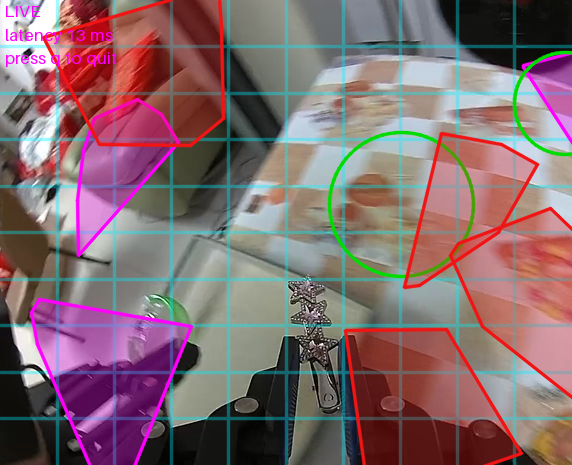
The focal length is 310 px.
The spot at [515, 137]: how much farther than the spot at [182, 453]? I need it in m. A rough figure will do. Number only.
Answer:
0.20
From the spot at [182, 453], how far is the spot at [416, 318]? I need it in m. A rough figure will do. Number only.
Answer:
0.22
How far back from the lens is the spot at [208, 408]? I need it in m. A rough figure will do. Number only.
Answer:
0.26
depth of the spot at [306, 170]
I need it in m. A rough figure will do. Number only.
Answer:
0.36
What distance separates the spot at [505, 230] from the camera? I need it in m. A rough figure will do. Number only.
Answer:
0.23
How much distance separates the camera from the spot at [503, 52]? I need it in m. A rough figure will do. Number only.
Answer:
0.64
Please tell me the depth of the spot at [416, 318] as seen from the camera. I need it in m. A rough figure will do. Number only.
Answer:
0.23
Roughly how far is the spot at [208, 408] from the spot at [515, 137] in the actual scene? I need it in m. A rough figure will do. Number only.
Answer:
0.44
